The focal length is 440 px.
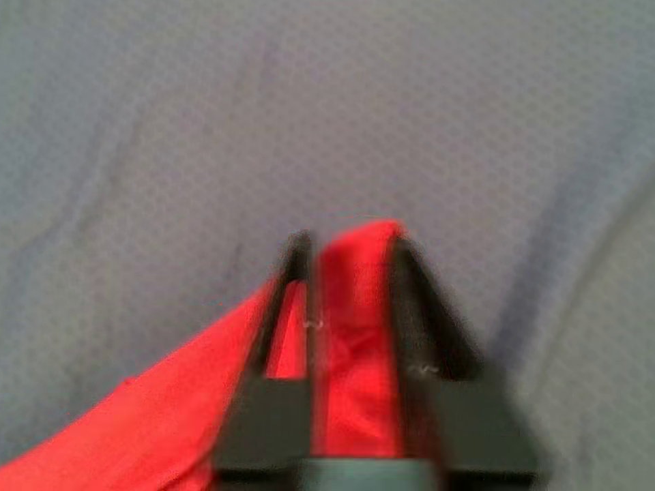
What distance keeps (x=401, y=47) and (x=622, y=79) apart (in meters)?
0.12

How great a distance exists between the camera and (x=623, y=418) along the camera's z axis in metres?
0.20

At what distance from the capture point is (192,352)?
18.8 centimetres

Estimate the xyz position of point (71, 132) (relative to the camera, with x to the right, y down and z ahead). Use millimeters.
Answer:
(-139, -61, 232)

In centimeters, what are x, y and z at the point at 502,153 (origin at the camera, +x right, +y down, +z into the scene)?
(9.0, -4.8, 23.0)

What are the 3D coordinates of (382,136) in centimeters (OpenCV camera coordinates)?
(2.9, -5.8, 23.4)

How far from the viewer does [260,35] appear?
0.756 feet

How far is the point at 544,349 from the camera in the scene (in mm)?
204

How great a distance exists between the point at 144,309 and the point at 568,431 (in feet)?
0.69

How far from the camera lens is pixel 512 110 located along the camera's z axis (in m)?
0.23

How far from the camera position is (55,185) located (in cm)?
23.3

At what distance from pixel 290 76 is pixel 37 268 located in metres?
0.17

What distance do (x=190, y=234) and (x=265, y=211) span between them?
41 millimetres

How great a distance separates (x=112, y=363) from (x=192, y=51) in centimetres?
16.8

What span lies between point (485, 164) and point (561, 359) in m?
0.10

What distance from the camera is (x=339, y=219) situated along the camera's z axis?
227 millimetres

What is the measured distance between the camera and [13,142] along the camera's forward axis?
0.759 ft

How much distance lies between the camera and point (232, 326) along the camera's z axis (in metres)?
0.19
